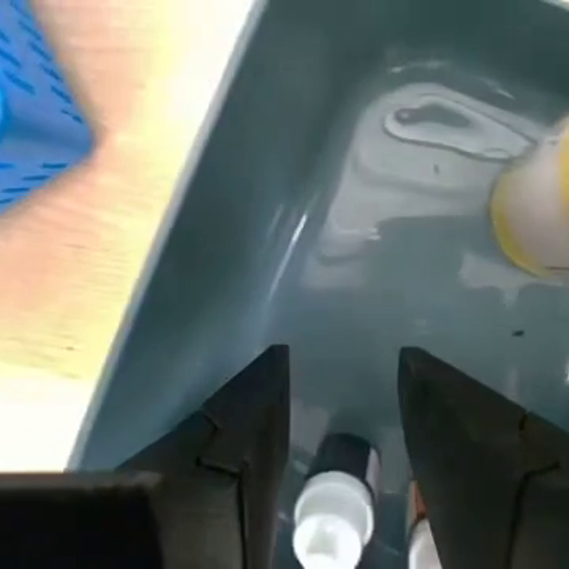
### From the camera's perspective on the wrist, up or down to point at the small white-capped bottle located at x=335, y=504?
Down

### How far does the small white-capped bottle located at x=335, y=504 sit to either side of the jaws? (Unit: cm)
Left: 0.3 centimeters

